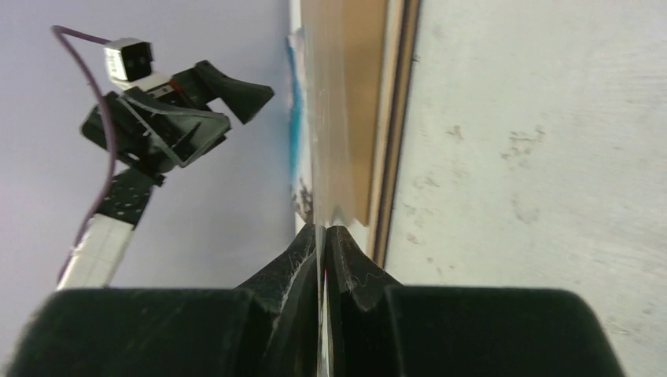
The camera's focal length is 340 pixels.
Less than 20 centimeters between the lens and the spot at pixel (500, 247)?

no

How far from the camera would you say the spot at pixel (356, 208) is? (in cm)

Around 50.1 centimeters.

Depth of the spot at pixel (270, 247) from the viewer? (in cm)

Its depth is about 88.6 centimeters.

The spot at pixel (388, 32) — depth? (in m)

Close to 0.388 meters.

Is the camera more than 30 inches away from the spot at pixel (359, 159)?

no

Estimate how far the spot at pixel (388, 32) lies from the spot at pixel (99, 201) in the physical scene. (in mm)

Close to 417 millimeters.

